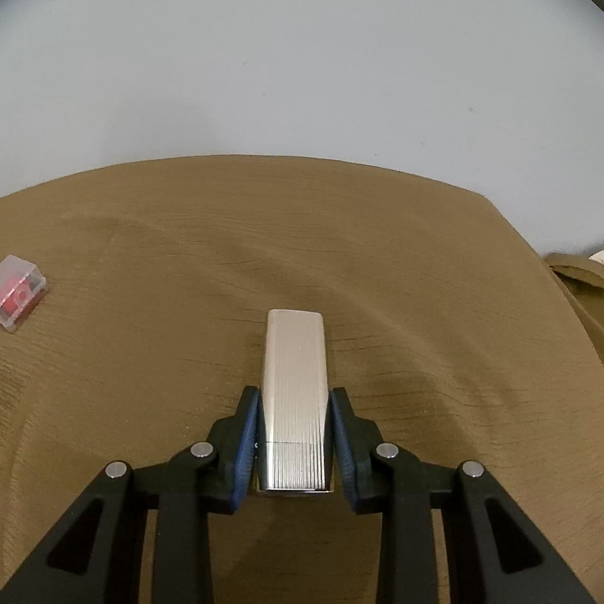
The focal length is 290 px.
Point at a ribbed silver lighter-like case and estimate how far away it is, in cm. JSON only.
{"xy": [295, 379], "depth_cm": 11.4}
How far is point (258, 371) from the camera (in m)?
0.14
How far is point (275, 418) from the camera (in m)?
0.10
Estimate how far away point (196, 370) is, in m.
0.14
